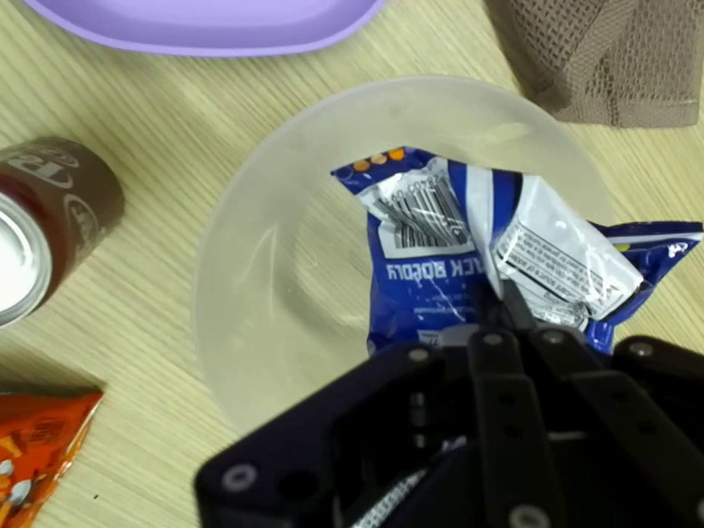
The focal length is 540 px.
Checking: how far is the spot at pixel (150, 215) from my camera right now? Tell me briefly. Around 294 millimeters.
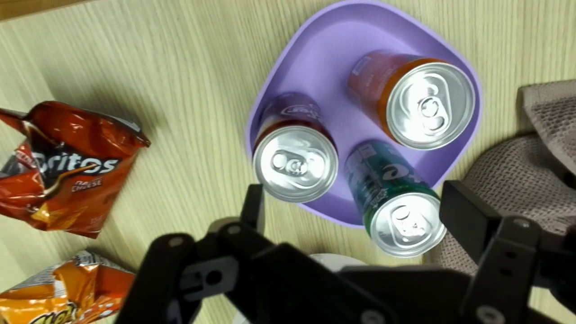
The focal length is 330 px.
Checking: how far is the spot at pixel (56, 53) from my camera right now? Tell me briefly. Around 278 millimeters.
